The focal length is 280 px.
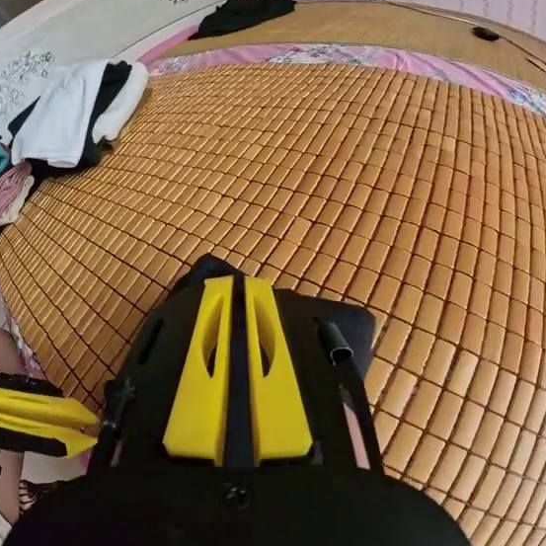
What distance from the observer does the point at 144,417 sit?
59 millimetres

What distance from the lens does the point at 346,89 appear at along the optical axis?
481 millimetres

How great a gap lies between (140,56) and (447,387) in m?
1.556

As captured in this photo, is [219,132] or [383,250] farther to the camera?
[219,132]

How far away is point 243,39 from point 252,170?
83.7cm

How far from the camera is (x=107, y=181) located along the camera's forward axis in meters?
0.498

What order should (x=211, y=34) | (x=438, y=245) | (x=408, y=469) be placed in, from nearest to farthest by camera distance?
(x=408, y=469) → (x=438, y=245) → (x=211, y=34)

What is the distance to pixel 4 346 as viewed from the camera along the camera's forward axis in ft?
1.122

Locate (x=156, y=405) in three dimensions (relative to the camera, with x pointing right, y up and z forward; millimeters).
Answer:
(-29, -34, 62)

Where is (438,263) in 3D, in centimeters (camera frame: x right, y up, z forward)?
(17.9, 1.1, 27.3)

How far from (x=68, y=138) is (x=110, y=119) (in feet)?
0.365

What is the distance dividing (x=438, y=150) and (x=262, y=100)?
36.0 centimetres

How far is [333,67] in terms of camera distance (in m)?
0.550

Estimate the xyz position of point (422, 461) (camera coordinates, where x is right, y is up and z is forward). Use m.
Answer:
(0.131, -0.156, 0.185)

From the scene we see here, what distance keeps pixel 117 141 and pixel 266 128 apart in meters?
0.381

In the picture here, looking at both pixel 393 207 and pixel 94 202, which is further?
pixel 94 202

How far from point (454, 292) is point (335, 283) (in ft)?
0.414

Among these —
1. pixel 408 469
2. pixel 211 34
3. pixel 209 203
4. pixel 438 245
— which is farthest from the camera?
pixel 211 34

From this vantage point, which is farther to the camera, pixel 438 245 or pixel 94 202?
pixel 94 202

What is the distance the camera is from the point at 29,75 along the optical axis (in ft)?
2.118

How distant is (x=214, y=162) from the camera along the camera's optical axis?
438 mm

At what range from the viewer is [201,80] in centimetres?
66.2

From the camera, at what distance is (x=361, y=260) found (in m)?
0.295
